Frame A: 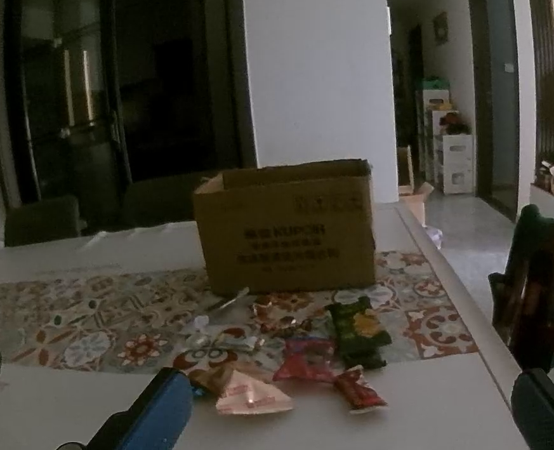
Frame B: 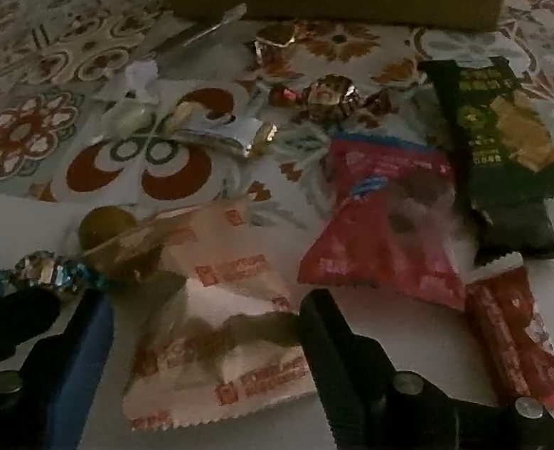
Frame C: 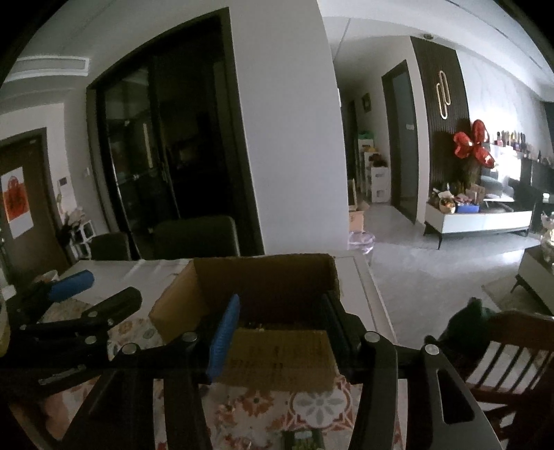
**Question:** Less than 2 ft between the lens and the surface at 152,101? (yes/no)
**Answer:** No

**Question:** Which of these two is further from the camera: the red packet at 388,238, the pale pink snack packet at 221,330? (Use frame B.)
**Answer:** The red packet

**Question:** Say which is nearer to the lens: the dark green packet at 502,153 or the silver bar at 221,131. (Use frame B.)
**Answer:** The dark green packet

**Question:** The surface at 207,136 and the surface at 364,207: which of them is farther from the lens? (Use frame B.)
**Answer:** The surface at 207,136

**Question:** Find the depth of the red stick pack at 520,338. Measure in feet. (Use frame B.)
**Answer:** 0.4 ft

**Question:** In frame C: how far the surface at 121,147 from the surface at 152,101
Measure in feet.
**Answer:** 1.7 ft

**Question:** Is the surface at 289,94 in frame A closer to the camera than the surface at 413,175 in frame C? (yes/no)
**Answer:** Yes

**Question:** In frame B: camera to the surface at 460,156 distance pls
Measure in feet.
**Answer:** 0.6 ft

